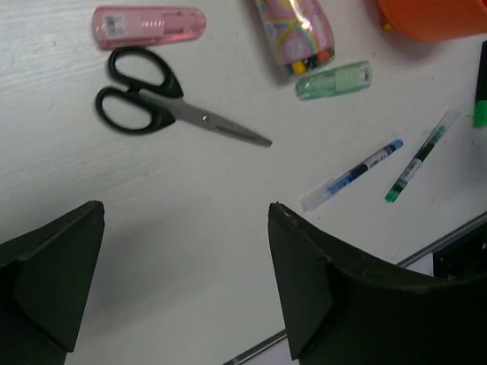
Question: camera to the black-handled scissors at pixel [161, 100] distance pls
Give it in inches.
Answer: Roughly 10.5 inches.

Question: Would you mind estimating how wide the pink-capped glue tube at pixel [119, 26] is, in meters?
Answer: 0.026 meters or so.

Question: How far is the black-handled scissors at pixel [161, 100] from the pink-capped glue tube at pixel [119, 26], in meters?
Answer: Straight line: 0.060 meters.

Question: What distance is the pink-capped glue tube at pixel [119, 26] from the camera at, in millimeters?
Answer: Close to 239 millimeters.

